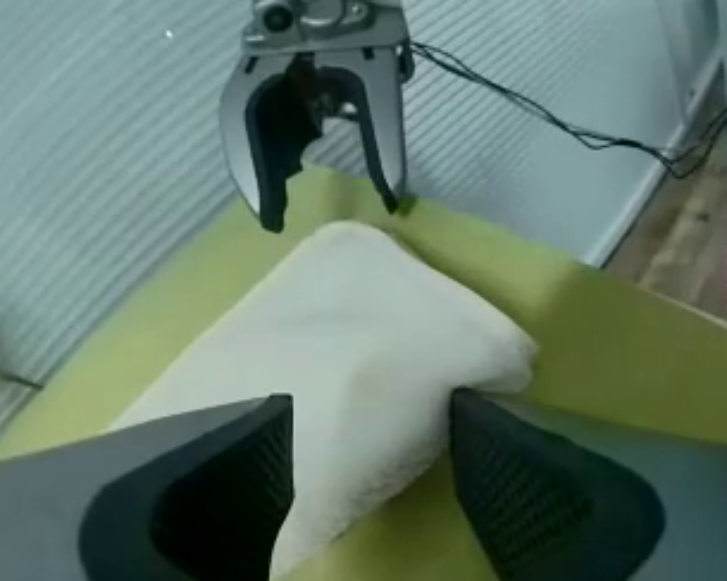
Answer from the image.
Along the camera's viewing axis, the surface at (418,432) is 5.2 inches out.
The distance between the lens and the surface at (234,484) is 2.9 inches.
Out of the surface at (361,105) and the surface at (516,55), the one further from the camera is the surface at (516,55).
